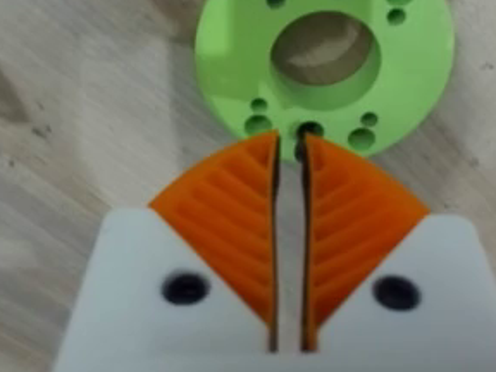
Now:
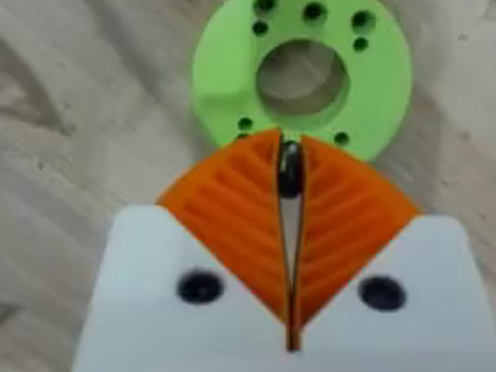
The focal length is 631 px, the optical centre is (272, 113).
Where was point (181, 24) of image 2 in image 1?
[172, 30]
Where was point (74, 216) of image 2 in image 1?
[47, 212]
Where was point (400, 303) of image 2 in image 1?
on the gripper
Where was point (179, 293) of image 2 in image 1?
on the gripper
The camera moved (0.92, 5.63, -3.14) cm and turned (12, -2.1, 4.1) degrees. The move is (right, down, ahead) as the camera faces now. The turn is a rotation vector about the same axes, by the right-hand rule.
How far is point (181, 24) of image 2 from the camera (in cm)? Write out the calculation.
Same point in image 1: (172, 30)
Lens distortion: small
Without the rotation = (172, 30) rotated by (-12, 2.1, -4.1) degrees = (195, 169)
Disparity in y = 169 - 24 = 145 px
Pixels from centre = 169 - 113 = 56 px
Depth = (focal length * move down - pixels from centre * move ahead) / disparity = (631 * 5.63 - 56 * (-3.14)) / 145 = (3552.53 - (-175.84)) / 145 = 3728.37 / 145 = 25.7 cm
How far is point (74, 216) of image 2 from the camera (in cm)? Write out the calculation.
Same point in image 1: (47, 212)
Lens distortion: small
Without the rotation = (47, 212) rotated by (-12, 2.1, -4.1) degrees = (73, 368)
Disparity in y = 368 - 216 = 152 px
Pixels from centre = 368 - 113 = 255 px
Depth = (focal length * move down - pixels from centre * move ahead) / disparity = (631 * 5.63 - 255 * (-3.14)) / 152 = (3552.53 - (-800.7)) / 152 = 4353.23 / 152 = 28.6 cm
